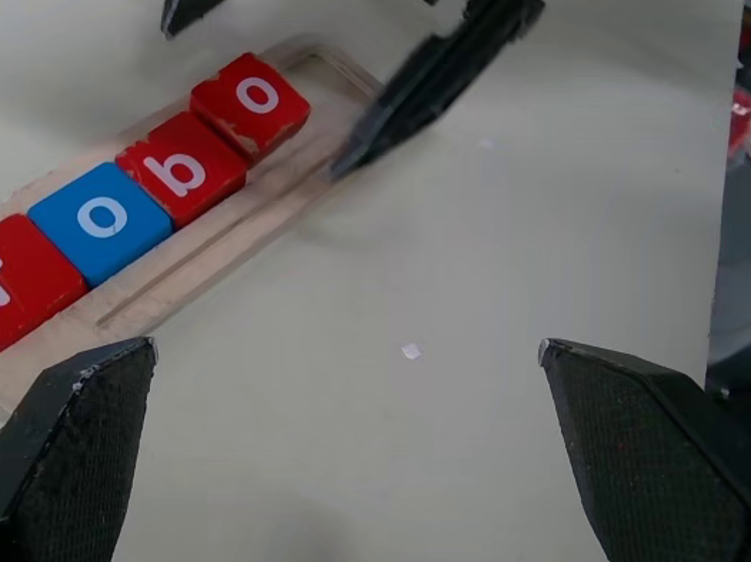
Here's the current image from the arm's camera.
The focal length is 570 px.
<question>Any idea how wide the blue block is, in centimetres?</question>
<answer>Somewhere near 3.1 cm.</answer>
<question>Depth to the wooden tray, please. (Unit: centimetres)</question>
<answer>I'd estimate 16.5 cm.</answer>
